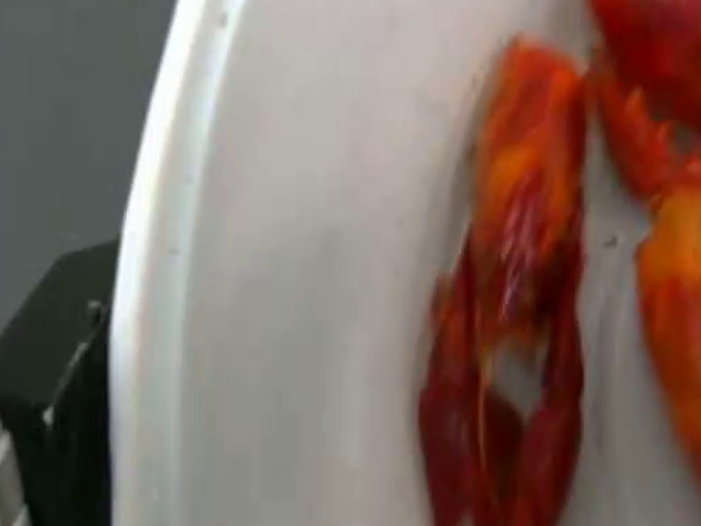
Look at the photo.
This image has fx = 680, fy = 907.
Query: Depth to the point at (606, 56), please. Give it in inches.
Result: 6.5in
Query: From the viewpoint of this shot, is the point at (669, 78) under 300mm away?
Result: Yes
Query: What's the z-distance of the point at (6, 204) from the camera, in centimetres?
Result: 19.8cm
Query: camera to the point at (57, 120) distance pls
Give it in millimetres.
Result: 208mm
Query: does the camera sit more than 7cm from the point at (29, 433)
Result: Yes
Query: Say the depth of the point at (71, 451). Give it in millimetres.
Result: 87mm
